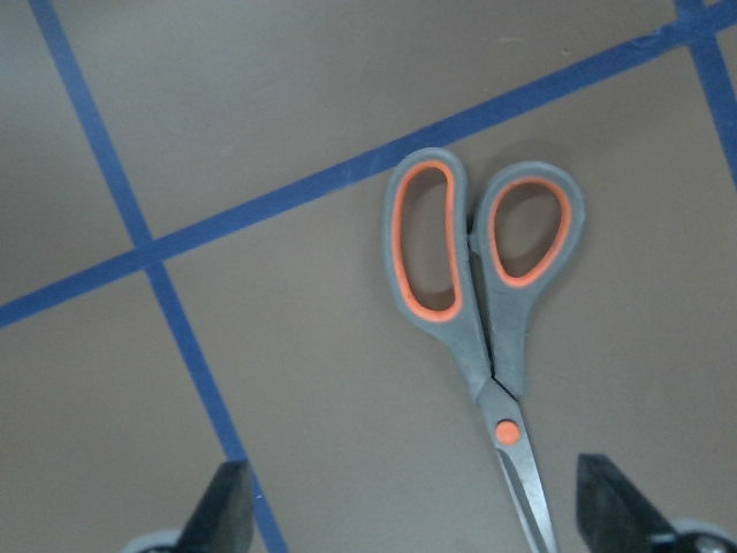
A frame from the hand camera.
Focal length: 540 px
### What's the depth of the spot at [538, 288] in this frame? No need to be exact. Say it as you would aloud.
Two hundred ten millimetres.

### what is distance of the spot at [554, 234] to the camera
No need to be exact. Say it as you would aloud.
Two hundred fourteen millimetres.

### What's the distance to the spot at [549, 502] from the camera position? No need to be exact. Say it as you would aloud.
Two hundred thirty-three millimetres.

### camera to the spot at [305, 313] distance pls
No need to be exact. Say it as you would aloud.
Two hundred thirty-four millimetres.

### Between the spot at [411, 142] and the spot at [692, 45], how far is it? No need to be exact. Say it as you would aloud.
One hundred nine millimetres.

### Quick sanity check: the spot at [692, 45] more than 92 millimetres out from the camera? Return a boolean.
True

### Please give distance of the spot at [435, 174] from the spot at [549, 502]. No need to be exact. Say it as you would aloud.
One hundred fifty millimetres.

